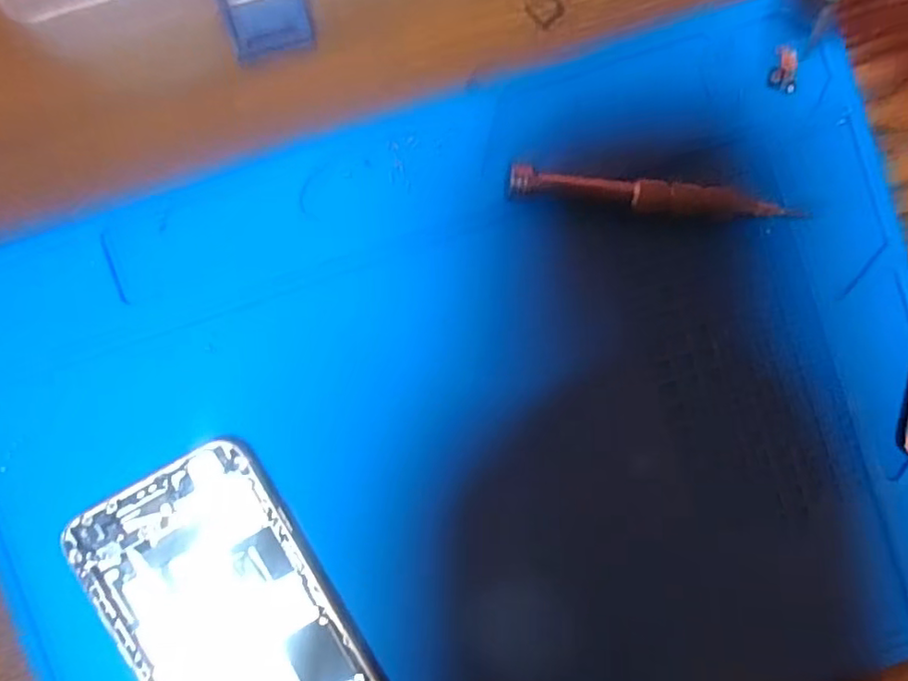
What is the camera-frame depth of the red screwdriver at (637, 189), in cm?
19.0
